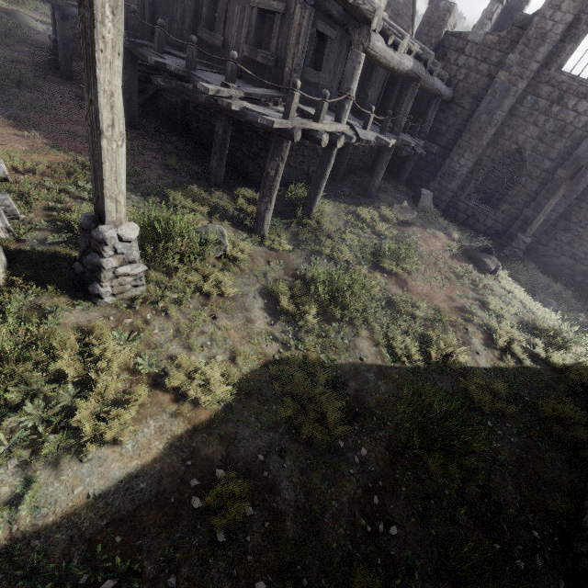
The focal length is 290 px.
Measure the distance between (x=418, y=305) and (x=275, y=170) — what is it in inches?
200

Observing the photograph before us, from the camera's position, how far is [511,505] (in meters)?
4.75

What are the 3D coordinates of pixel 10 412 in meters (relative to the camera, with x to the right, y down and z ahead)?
(-2.91, 1.22, 3.02)

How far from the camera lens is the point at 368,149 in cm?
1578

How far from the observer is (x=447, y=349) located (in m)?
6.87

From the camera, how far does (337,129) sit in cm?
801

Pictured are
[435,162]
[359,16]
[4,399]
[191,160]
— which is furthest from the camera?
[435,162]

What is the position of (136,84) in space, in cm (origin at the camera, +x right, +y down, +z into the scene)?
(-532, -709, 993)

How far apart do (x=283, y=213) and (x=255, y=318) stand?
16.9 ft

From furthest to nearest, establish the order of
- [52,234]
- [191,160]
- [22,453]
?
[191,160] > [52,234] > [22,453]

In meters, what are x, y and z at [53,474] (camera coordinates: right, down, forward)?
(-2.34, 1.76, 2.87)

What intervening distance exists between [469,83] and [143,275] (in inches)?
709

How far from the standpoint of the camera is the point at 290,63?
850cm

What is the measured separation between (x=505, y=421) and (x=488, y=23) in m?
25.3

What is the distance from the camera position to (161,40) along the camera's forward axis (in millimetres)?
8484

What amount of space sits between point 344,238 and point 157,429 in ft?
25.9

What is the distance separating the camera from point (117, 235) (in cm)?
410

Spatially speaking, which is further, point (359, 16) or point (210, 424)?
point (359, 16)

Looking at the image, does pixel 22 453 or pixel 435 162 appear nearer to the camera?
pixel 22 453

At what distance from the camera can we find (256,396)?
466cm

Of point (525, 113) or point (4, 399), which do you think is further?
point (525, 113)

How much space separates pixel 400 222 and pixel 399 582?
35.2ft

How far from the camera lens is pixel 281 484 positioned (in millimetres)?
3939
